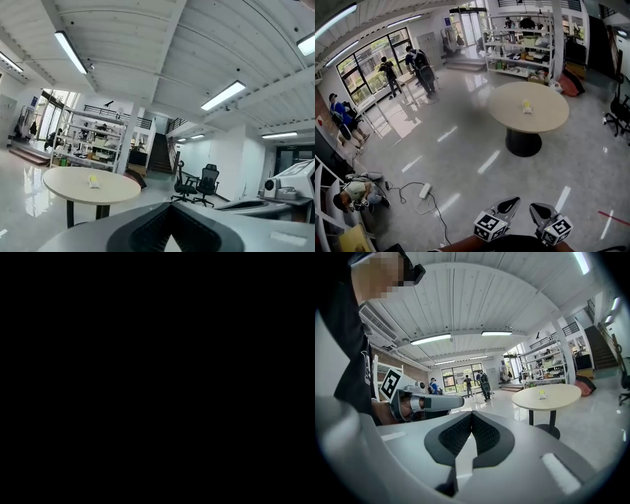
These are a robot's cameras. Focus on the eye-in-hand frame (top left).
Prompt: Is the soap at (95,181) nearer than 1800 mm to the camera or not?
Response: yes

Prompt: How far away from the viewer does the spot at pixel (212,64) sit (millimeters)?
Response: 1793 mm

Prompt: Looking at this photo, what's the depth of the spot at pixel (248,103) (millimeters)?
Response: 2047 mm

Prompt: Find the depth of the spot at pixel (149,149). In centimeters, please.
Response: 527.9 cm

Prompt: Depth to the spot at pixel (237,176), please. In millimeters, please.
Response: 2862 mm

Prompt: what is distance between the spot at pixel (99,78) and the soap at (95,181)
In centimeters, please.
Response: 311.8 cm

